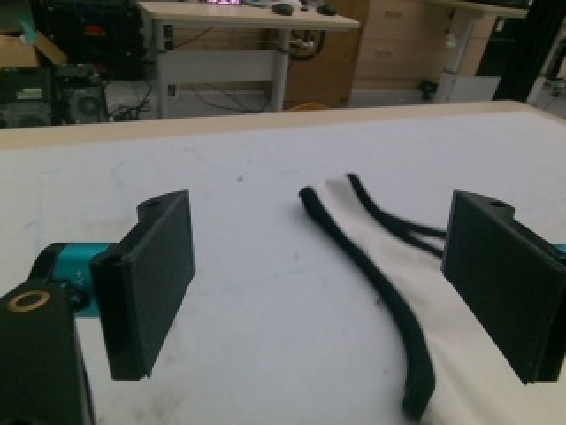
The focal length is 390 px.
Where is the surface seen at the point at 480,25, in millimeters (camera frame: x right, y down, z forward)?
(1309, -1238, 2522)

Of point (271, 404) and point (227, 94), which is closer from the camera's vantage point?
point (271, 404)

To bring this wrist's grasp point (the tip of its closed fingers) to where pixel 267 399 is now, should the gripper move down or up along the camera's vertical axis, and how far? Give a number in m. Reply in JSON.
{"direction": "down", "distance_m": 0.074}

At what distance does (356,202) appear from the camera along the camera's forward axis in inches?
12.15

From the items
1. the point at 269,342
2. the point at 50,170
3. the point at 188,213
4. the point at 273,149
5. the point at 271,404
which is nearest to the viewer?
the point at 188,213

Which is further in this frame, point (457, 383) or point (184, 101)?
point (184, 101)

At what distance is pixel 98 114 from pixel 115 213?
1373mm

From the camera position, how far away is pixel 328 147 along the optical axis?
1.286ft

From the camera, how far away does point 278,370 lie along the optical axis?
0.179 m

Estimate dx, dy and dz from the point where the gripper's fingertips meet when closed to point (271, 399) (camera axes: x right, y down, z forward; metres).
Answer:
(-0.015, 0.074, 0.053)

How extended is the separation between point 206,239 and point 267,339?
85 millimetres

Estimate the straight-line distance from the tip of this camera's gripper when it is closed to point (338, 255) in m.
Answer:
0.142

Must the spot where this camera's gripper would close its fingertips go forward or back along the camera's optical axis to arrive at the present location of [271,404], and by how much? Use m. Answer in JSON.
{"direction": "forward", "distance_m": 0.051}

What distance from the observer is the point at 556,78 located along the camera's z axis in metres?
2.142

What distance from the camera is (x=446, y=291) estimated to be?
23.5 cm

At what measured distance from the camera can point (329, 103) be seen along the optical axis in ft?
7.974

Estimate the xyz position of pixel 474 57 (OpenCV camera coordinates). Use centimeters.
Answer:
(135.7, -109.4, 269.1)

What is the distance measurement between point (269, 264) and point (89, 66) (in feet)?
5.261

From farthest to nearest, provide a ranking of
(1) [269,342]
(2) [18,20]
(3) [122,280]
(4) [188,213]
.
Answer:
(2) [18,20], (1) [269,342], (4) [188,213], (3) [122,280]

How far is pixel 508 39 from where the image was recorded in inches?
106.76

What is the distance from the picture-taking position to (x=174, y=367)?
174mm

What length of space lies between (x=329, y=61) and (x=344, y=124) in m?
1.974

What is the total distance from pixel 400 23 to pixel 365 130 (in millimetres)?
2449

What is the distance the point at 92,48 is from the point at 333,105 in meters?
1.428

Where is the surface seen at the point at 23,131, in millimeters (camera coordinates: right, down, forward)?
(-235, -73, 348)

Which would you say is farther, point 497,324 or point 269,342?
point 269,342

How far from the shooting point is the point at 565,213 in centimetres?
33.4
